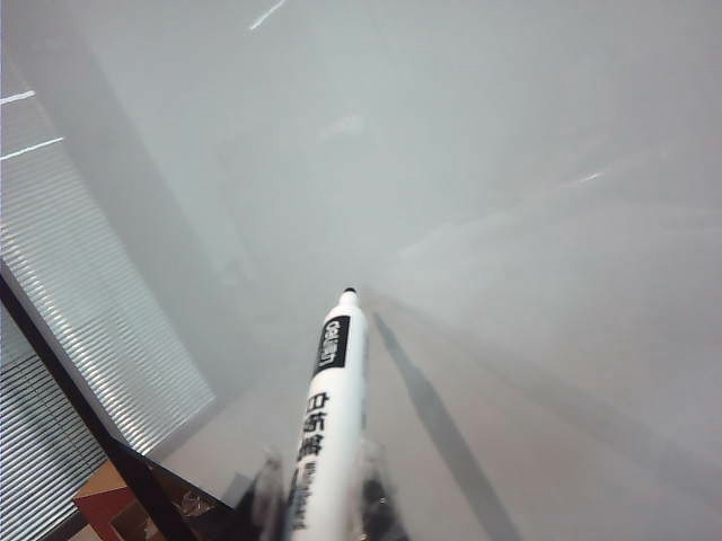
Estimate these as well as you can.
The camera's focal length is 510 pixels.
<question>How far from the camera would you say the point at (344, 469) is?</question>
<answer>10.6 cm</answer>
